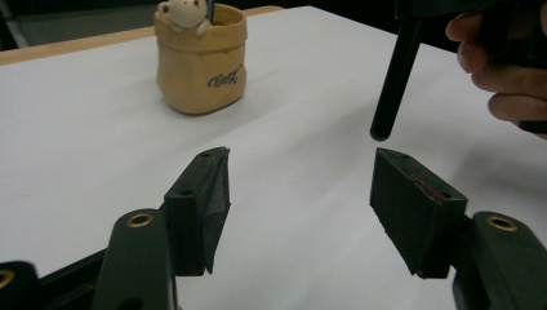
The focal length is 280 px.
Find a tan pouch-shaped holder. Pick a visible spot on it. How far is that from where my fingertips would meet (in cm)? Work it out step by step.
Where the fingertips would meet: at (297, 174), depth ≈ 11.4 cm
Tan pouch-shaped holder: at (201, 72), depth ≈ 23.3 cm
Forward = object depth - fingertip depth = 23.3 - 11.4 = 11.9 cm
Right of the fingertips ≈ -7.0 cm
Down from the fingertips ≈ -7.6 cm
Distance = √(forward² + right² + down²) = √(11.9² + (-7.0)² + (-7.6)²) = 15.8 cm
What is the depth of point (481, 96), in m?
0.347
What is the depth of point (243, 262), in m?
0.157
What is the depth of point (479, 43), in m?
0.181
